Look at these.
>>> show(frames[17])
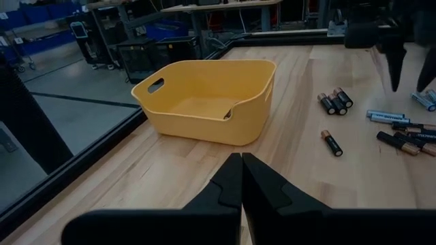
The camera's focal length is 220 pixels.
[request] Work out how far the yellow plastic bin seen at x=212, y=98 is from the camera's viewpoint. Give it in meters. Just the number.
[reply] 0.425
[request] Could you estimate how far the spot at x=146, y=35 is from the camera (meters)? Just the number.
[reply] 3.335
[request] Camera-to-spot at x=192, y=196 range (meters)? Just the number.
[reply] 0.248
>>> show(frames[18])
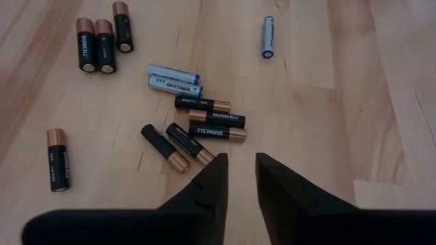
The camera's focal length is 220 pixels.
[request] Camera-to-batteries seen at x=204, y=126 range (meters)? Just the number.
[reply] 0.163
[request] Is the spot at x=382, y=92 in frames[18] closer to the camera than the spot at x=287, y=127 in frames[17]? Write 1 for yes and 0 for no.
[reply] 1
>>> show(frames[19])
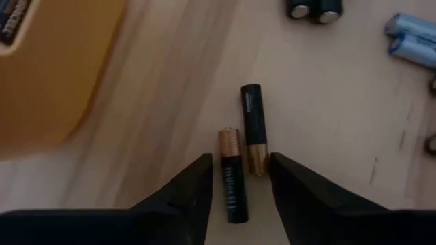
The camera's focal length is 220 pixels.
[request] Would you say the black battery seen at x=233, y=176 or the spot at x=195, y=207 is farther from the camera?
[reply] black battery seen at x=233, y=176
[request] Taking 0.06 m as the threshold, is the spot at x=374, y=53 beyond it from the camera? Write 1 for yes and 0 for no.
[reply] 1
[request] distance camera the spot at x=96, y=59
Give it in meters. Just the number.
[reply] 0.108
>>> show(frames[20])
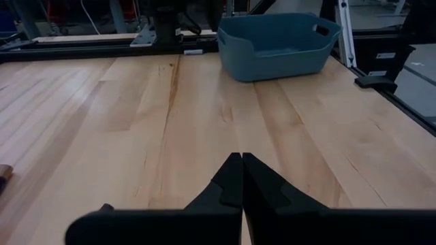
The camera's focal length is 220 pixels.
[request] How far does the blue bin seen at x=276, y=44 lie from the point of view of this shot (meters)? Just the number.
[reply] 0.457
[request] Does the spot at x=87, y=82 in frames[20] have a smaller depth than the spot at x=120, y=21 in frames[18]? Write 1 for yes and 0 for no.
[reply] 0
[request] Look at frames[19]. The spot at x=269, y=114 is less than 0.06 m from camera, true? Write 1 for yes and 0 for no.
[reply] 0
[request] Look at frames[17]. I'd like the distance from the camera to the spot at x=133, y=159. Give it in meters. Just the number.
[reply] 0.320
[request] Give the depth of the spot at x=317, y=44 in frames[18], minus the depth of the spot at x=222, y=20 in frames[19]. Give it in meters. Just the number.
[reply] 0.094
